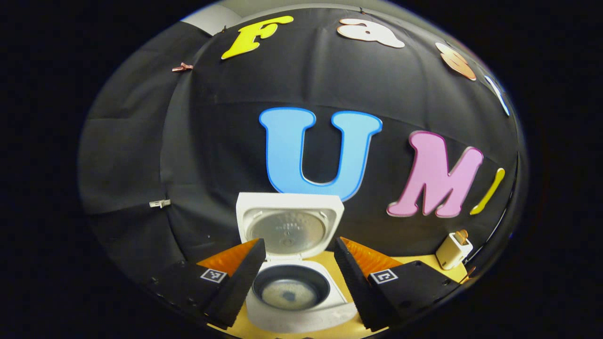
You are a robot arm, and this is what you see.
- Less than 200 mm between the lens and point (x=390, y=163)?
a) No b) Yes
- a) No
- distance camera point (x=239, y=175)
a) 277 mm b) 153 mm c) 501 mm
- c) 501 mm
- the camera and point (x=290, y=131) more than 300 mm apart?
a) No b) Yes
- b) Yes
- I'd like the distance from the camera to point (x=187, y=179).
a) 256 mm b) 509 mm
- b) 509 mm
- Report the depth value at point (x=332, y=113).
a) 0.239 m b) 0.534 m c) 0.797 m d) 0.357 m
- d) 0.357 m
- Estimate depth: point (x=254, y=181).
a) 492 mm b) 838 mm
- a) 492 mm
